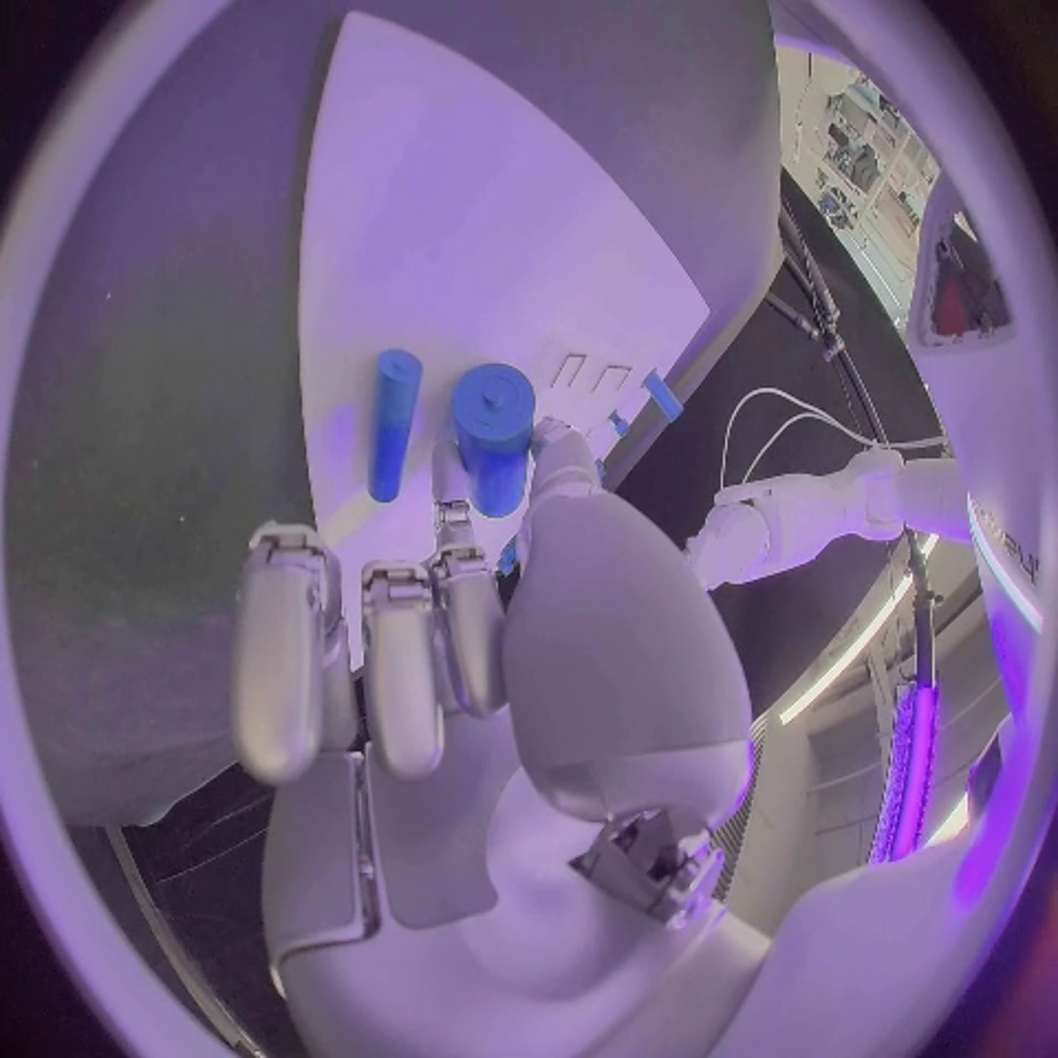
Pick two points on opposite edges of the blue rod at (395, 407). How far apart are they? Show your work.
Physical span ≈ 4.8 cm
Edges: (385, 502), (402, 350)
Span in the image = √((402 − 385)² + (502 − 350)²) = 153 px
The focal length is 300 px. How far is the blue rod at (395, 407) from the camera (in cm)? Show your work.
Depth = focal length × physical span / span in the image = 300 × 4.8 / 153 = 9.4 cm
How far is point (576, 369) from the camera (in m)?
0.150
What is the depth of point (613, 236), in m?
0.107
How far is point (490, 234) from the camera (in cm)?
7.6
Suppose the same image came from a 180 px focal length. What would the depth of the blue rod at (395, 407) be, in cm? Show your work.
Depth = focal length × physical span / span in the image = 180 × 4.8 / 153 = 5.6 cm
